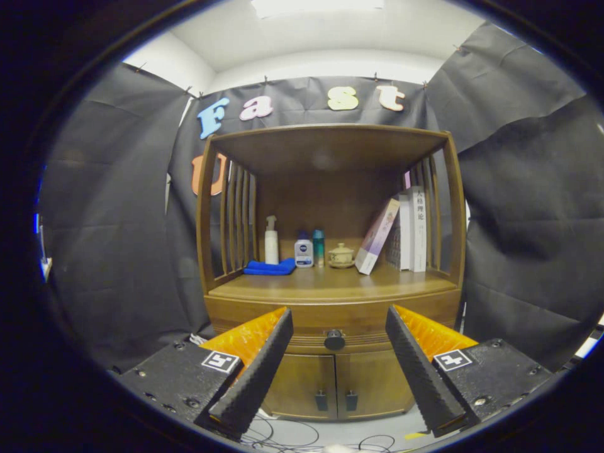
| the blue cloth located at (270, 267) vs the wooden cabinet located at (335, 302) depth delta | 225 mm |
| measured depth of the point at (474, 139) | 627 mm |
| the point at (511, 214) camera depth | 473 mm |
